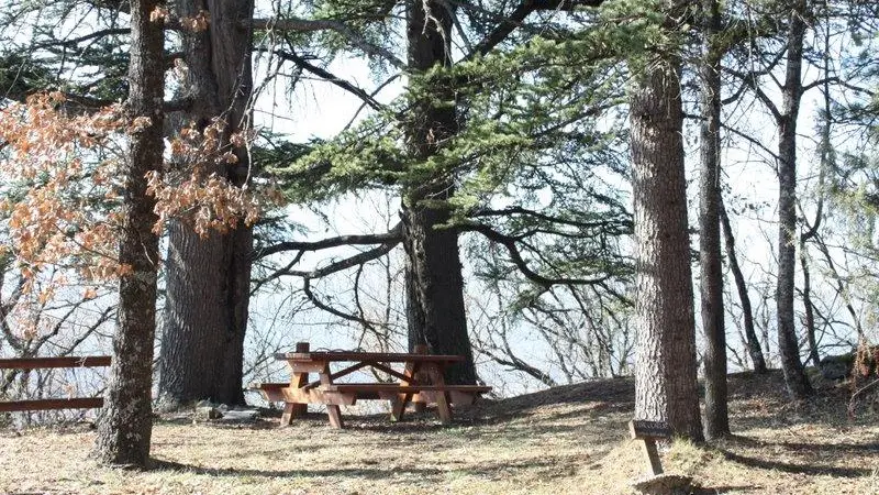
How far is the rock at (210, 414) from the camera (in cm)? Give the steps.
Edges: (194, 413), (222, 413)
True span ≈ 34.0 cm
Span in pixels = 222 − 194 = 28 px
Focal length ≈ 1030 px
Distance = focal length × true span / span in pixels = 1030 × 34.0 / 28 = 1250.7 cm
